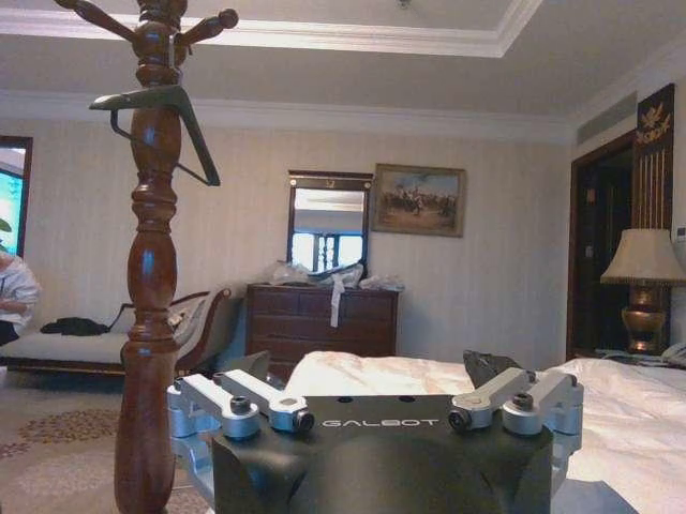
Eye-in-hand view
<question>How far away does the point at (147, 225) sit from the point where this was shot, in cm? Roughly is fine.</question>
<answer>Approx. 71 centimetres.</answer>
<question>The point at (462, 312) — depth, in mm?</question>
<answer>Approx. 3769 millimetres.</answer>
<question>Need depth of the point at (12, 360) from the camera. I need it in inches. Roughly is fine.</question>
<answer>Approx. 118 inches.</answer>
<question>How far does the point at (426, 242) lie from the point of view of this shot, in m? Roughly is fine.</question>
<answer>Approx. 3.80 metres.</answer>
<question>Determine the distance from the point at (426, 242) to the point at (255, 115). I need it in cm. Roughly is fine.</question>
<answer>Approx. 193 centimetres.</answer>
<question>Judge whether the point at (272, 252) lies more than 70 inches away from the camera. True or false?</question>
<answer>True.</answer>
